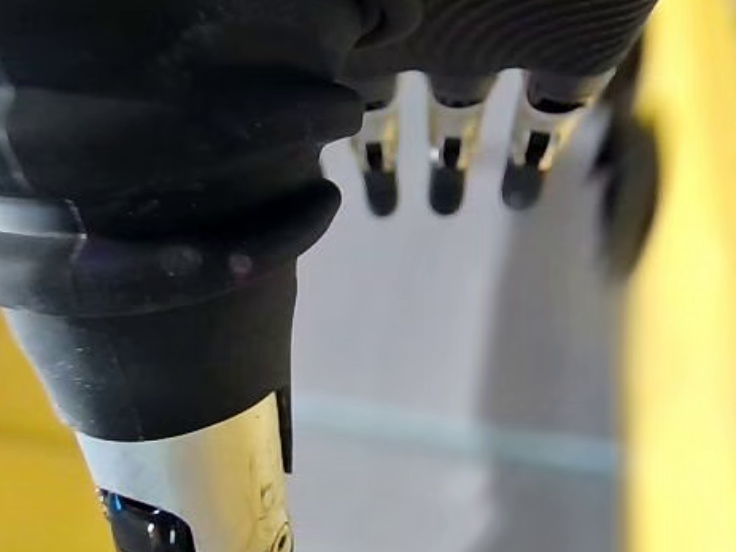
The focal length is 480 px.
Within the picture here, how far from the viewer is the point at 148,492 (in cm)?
6.4

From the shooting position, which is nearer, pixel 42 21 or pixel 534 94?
pixel 42 21

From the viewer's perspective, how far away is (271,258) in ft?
0.18

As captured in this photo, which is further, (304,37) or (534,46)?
(534,46)

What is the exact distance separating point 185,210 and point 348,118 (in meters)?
0.03

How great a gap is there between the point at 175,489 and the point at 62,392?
0.02 m

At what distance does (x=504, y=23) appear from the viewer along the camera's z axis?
3.01 inches

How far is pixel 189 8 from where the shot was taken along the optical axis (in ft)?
0.14

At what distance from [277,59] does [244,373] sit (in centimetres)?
3.8

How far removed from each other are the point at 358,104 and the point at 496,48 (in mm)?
36

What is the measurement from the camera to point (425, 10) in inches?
2.70

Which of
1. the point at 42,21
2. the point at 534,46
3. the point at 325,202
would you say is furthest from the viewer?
the point at 534,46

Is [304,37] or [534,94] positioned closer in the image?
[304,37]

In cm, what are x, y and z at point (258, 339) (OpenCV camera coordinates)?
(-1.4, 0.8, 6.1)

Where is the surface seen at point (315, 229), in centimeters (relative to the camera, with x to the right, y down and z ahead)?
(-0.7, -0.6, 6.0)

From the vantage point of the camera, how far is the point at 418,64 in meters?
0.10

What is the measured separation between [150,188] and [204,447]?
3.5 centimetres

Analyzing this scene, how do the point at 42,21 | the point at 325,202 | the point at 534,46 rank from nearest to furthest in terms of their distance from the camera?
1. the point at 42,21
2. the point at 325,202
3. the point at 534,46

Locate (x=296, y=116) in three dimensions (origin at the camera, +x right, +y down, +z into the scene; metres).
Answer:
(-0.008, -0.017, 0.052)

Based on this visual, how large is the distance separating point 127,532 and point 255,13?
67mm

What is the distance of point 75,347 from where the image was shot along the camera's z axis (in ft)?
0.18

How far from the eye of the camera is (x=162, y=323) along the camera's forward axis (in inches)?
2.17

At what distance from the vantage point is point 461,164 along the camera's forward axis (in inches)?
6.63
